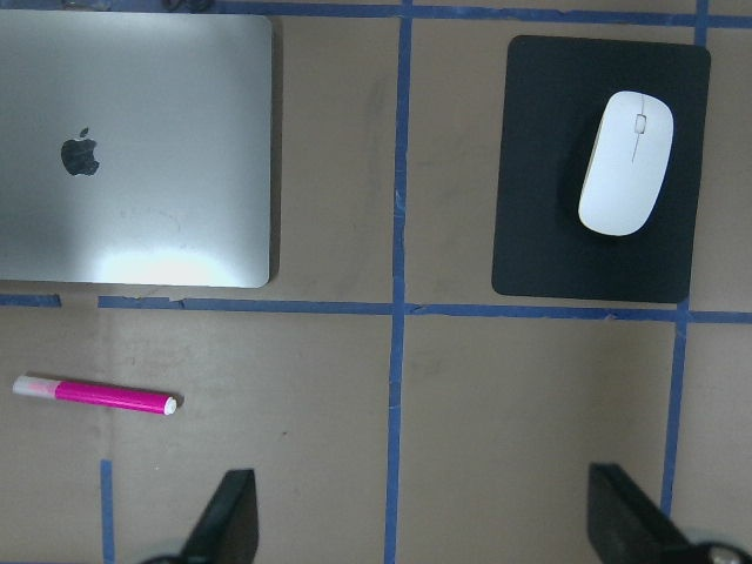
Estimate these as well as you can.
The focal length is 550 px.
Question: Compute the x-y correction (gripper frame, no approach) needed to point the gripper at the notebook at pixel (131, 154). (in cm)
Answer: left by 21.1 centimeters; up by 12.8 centimeters

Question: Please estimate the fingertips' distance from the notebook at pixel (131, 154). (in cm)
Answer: 38.4 centimeters

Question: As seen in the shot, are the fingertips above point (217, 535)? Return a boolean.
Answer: true

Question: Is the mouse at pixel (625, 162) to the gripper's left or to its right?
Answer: right

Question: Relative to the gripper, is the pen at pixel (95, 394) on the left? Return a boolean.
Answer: true

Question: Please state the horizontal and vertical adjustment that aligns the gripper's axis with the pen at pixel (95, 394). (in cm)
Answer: left by 24.8 centimeters; down by 6.8 centimeters

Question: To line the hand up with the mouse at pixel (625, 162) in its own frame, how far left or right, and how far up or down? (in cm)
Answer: right by 17.9 centimeters; up by 12.0 centimeters

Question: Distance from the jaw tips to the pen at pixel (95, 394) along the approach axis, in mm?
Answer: 287 millimeters

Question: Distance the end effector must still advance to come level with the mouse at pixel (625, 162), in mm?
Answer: 280 millimeters

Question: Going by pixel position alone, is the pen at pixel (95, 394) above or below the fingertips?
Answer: above

